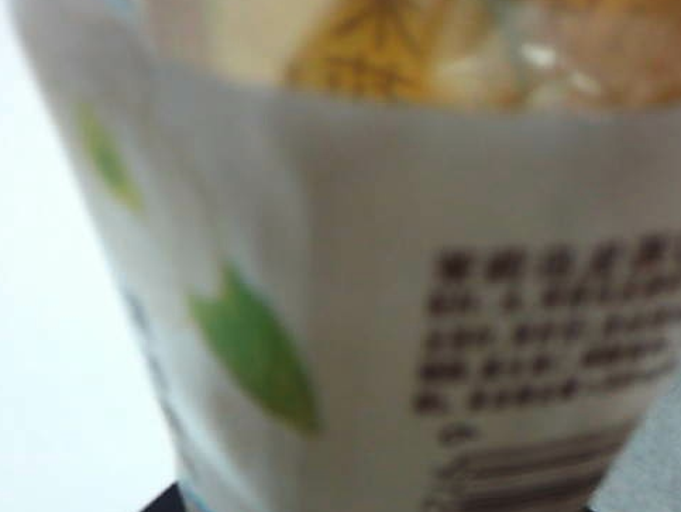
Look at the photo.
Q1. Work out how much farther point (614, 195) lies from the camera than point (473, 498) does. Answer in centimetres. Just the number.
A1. 2.4

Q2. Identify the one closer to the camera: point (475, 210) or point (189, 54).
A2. point (475, 210)

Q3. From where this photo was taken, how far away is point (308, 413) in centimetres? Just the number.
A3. 10.9

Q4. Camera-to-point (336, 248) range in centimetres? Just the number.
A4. 11.7

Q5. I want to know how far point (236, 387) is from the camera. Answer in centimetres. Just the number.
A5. 12.9

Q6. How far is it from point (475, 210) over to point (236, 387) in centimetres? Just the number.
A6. 5.9

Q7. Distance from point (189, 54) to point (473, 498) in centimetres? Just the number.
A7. 12.6

